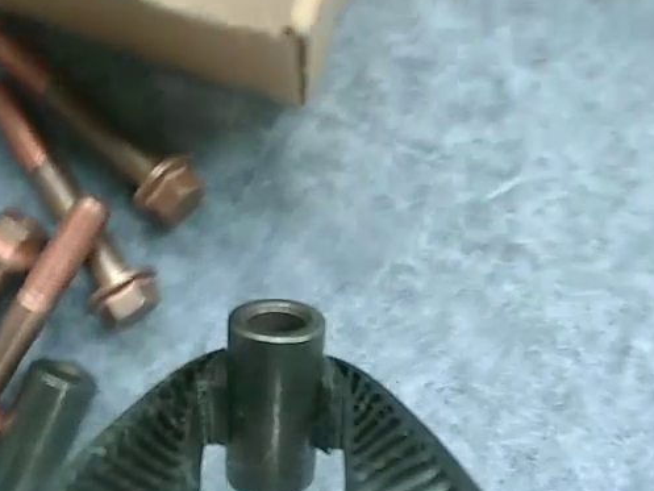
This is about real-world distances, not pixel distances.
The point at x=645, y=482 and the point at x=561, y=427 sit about 28mm from each other.
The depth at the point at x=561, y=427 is 165mm.
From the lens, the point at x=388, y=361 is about 165mm away.
